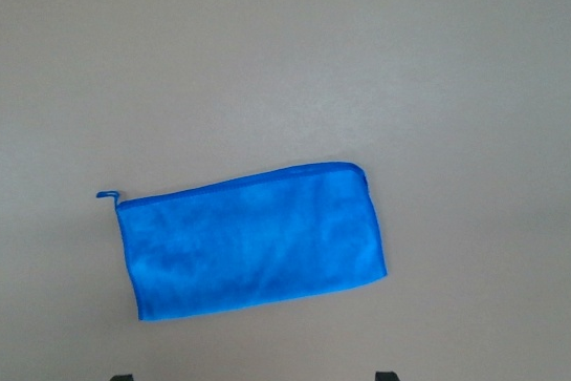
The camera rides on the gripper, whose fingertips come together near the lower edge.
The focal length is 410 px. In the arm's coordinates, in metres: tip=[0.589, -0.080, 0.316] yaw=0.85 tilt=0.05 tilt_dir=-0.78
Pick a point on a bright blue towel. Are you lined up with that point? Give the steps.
Bright blue towel: pixel (287, 233)
Spot straight below the gripper: (271, 240)
Gap right in the picture ≈ 0.020 m
Gap up in the picture ≈ 0.008 m
Picture right, in the arm's axes = (cos(yaw), sin(yaw)) = (cos(0.85), sin(0.85)) = (0.660, 0.751)
Picture up, in the arm's axes = (-sin(yaw), cos(yaw)) = (-0.751, 0.660)
Move = gap right * picture right + gap up * picture up = 0.020 * (0.660, 0.751) + 0.008 * (-0.751, 0.660) = (0.007, 0.020) m
New position = tip + move = (0.589, -0.080) + (0.007, 0.020) = (0.596, -0.060) m
Length of the move = sqrt(0.007^2 + 0.020^2) = 0.021 m
Lined up (within 0.02 m)? 0.021 >= 0.02, so no
